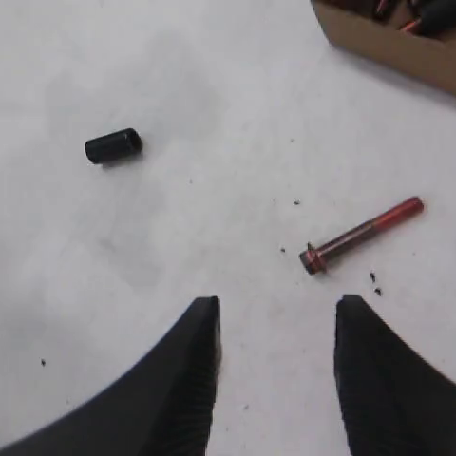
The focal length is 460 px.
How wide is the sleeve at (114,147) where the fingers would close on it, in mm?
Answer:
18 mm.
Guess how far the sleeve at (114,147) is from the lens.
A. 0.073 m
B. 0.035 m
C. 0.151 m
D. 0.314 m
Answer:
D. 0.314 m
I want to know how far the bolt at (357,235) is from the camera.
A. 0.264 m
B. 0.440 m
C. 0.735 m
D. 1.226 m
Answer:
A. 0.264 m
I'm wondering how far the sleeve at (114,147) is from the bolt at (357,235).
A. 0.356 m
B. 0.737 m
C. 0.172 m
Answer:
C. 0.172 m
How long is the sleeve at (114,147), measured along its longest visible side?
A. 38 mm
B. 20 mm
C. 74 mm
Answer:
A. 38 mm
